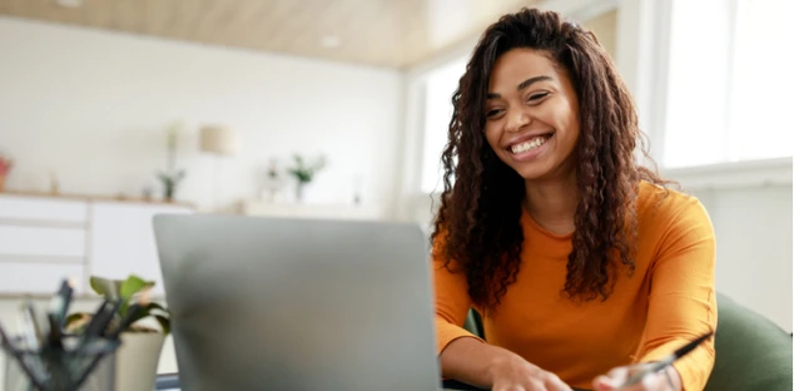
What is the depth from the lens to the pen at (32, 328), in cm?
67.5
